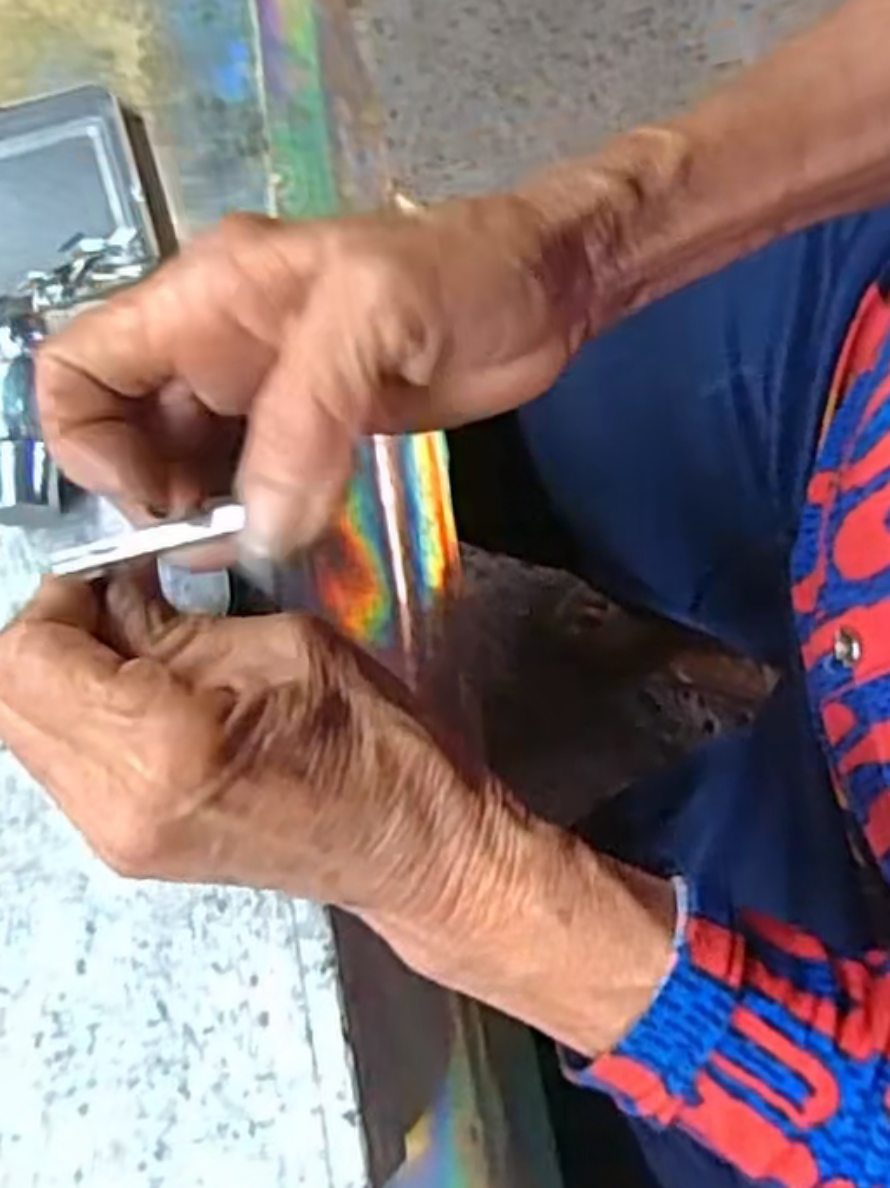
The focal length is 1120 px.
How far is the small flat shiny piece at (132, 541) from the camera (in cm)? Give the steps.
Endpoints: (46, 571), (245, 525)
Physical size: about 4.3 cm
Apparent size = sqrt((245 - 46)^2 + (571 - 525)^2) = 204 px
Depth = focal length * physical size / apparent size = 1120 * 4.3 / 204 = 23.6 cm
